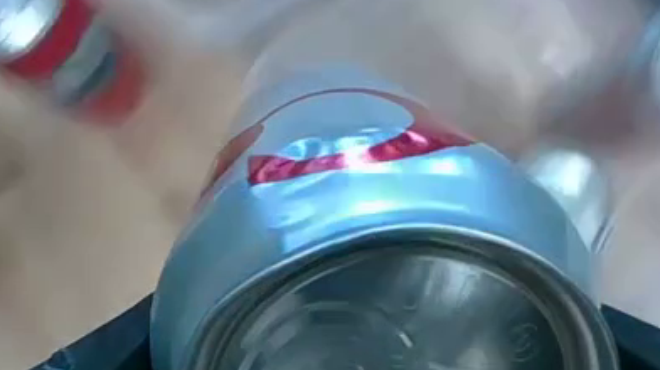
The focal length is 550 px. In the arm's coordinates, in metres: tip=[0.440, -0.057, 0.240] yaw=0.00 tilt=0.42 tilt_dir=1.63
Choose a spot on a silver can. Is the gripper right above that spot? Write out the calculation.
Silver can: pixel (391, 322)
Going straight down, the gripper lands at: (370, 312)
Offset right in the picture ≈ 0.000 m
Offset up in the picture ≈ 0.002 m
Picture right, in the arm's axes = (cos(yaw), sin(yaw)) = (cos(0.00), sin(0.00)) = (1.000, 0.000)
Picture up, in the arm's axes = (-sin(yaw), cos(yaw)) = (0.000, 1.000)
Move = offset right × picture right + offset up × picture up = 0.000 × (1.000, 0.000) + 0.002 × (0.000, 1.000) = (0.000, 0.002) m
Target = tip + move = (0.440, -0.057) + (0.000, 0.002) = (0.440, -0.055) m
Length of the move = √(0.000² + 0.002²) = 0.002 m
Lined up (within 0.02 m)? 0.002 < 0.02, so yes
